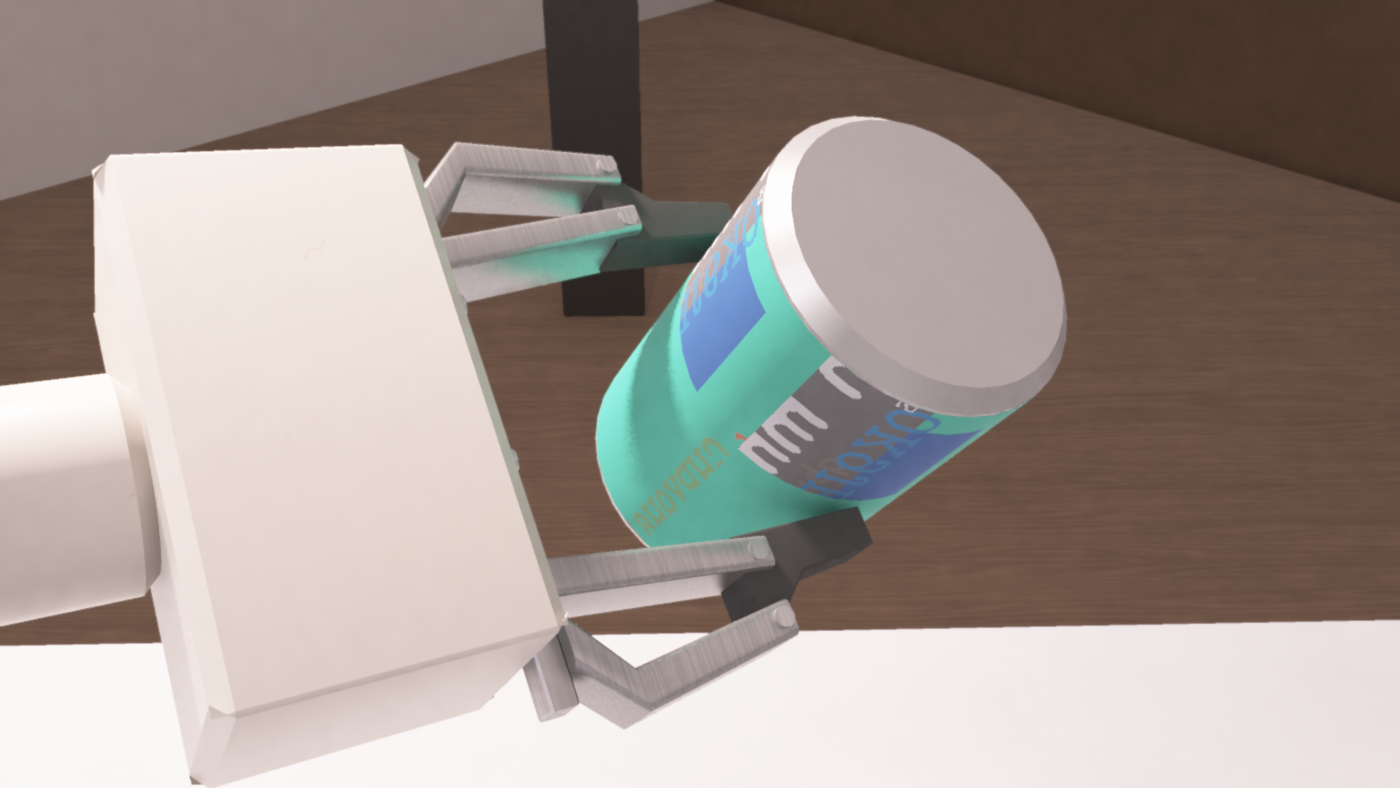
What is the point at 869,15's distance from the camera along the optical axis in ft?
10.646

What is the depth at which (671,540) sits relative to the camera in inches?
11.85

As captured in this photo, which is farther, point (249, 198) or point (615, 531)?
point (615, 531)

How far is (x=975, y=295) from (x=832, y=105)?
9.071 ft

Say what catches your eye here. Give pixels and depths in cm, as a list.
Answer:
- can (833, 339): 22.8 cm

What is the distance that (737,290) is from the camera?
24.6 centimetres

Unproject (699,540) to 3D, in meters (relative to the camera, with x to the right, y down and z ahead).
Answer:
(0.000, 0.036, 0.295)

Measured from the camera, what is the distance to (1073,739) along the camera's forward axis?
430 millimetres

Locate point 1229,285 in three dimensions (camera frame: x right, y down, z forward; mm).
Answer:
(964, -198, 2170)

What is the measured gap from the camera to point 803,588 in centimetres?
150.7

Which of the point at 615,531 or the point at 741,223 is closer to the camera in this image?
the point at 741,223

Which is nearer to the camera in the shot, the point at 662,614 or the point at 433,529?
the point at 433,529

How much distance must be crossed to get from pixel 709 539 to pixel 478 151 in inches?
4.23

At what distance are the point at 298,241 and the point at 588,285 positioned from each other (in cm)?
181.7

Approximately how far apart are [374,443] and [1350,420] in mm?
1924

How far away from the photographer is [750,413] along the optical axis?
254mm

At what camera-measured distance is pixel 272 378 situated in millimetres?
204

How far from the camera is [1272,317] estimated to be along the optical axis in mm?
2075
